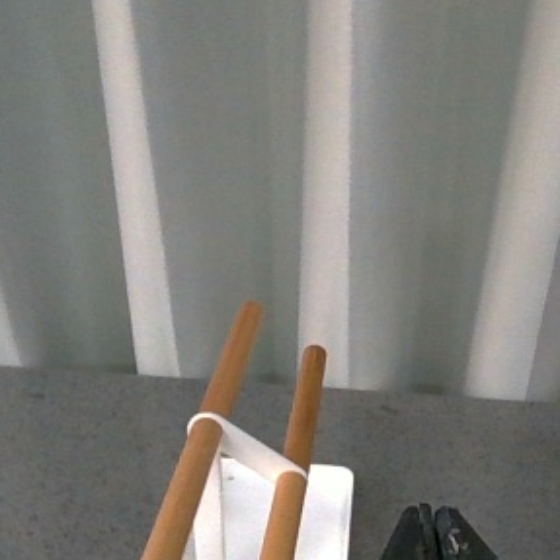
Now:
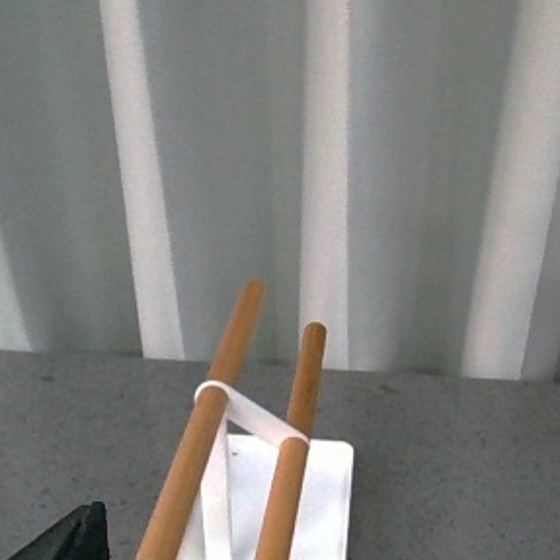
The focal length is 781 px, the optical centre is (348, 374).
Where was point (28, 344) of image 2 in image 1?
[18, 358]
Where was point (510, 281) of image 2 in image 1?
[516, 299]
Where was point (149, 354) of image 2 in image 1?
[143, 370]
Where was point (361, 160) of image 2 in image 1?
[364, 174]
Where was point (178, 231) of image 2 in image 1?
[173, 245]
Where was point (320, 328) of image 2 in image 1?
[320, 351]
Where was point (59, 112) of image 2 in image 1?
[51, 121]
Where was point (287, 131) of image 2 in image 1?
[287, 143]
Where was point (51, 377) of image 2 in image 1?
[42, 394]
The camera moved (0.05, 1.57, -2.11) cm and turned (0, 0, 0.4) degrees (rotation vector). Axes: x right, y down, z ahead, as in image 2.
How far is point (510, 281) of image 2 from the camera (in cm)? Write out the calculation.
In image 1: (516, 299)
Lens distortion: small
Without the rotation = (516, 299) rotated by (0, 0, -0.4) degrees = (515, 298)
Shift in y = 298 − 281 = 17 px
Pixels from centre = 298 − 374 = -76 px
Depth = (focal length × move down − pixels from centre × move ahead) / shift = (781 × 1.57 − (-76) × (-2.11)) / 17 = (1226.17 − 160.36) / 17 = 1065.81 / 17 = 62.7 cm
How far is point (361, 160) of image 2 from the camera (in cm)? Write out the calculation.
In image 1: (364, 174)
Lens distortion: small
Without the rotation = (364, 174) rotated by (0, 0, -0.4) degrees = (363, 174)
Shift in y = 174 − 160 = 14 px
Pixels from centre = 174 − 374 = -200 px
Depth = (focal length × move down − pixels from centre × move ahead) / shift = (781 × 1.57 − (-200) × (-2.11)) / 14 = (1226.17 − 422) / 14 = 804.17 / 14 = 57.4 cm
